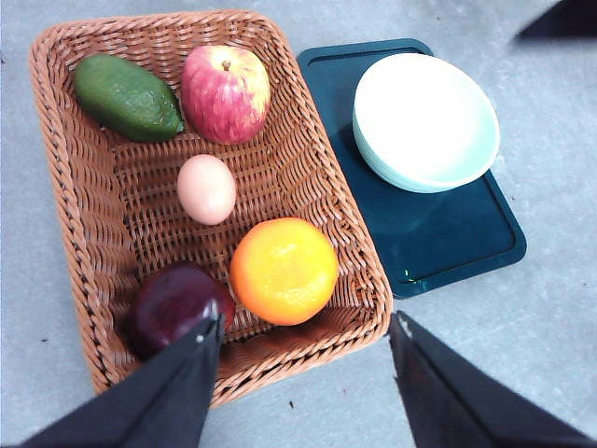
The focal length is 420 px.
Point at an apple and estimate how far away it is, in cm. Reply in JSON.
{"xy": [225, 83], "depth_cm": 31.4}
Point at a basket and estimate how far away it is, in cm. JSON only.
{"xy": [127, 228], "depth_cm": 33.1}
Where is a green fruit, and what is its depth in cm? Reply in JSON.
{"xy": [129, 100], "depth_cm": 31.5}
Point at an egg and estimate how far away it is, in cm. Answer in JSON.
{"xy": [206, 187], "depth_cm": 31.4}
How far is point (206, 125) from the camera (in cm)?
33.5
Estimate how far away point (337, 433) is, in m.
0.323
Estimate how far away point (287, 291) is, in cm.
28.2
